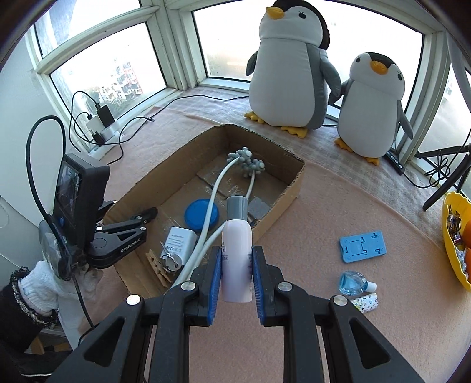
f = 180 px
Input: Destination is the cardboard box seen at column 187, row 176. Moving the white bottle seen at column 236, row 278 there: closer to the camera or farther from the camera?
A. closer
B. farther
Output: B
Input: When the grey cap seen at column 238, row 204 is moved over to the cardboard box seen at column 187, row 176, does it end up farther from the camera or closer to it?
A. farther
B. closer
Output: A
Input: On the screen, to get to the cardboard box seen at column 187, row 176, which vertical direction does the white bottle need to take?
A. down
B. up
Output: B
